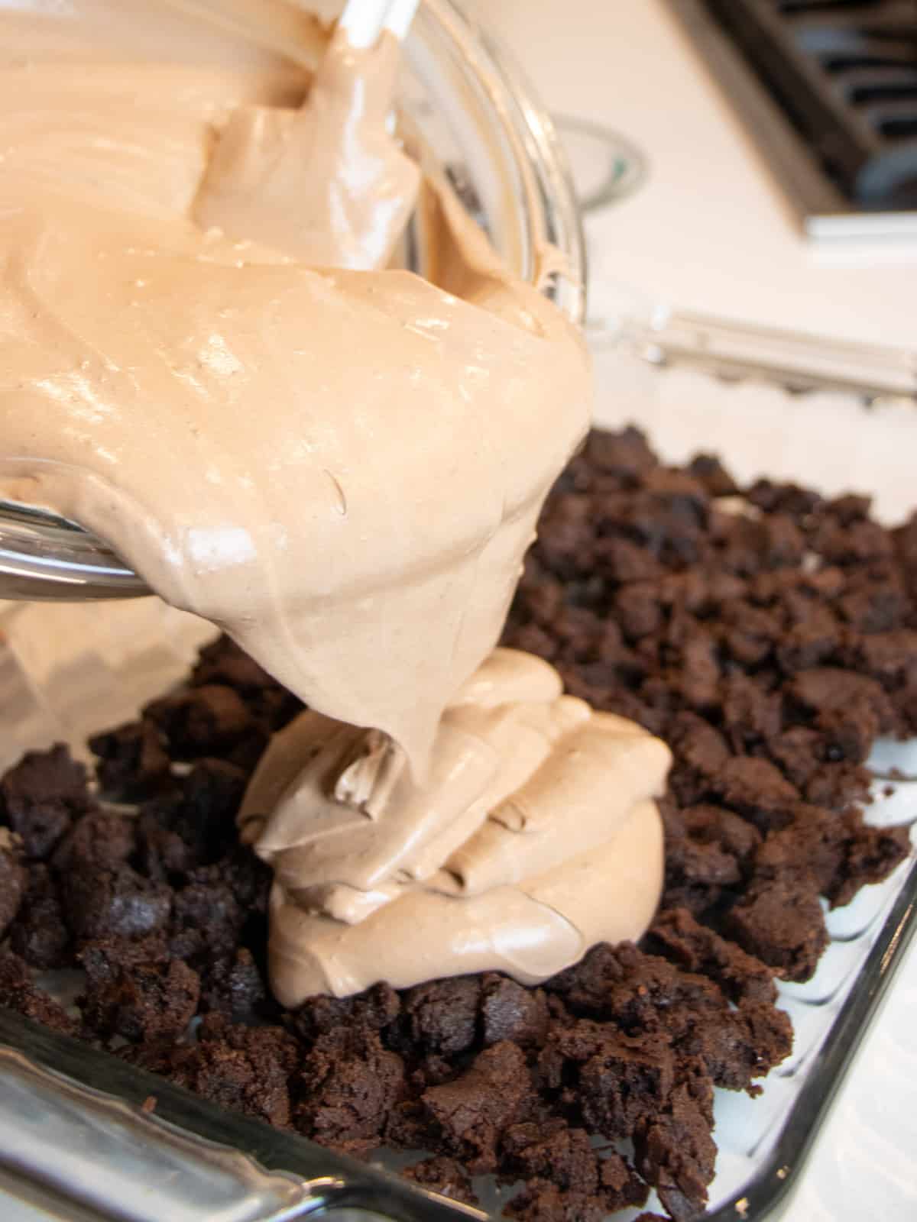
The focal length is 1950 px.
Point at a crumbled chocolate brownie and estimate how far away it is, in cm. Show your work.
Location: (232, 1067)
Edges: (138, 1048), (289, 1079)
Span in pixels = sqrt((289 - 138)**2 + (1079 - 1048)**2) = 154 px
True span ~ 3.0 cm
Distance = focal length * true span / span in pixels = 1950 * 3.0 / 154 = 38.0 cm
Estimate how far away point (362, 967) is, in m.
0.402
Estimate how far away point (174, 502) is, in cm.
31.8
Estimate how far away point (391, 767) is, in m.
0.398
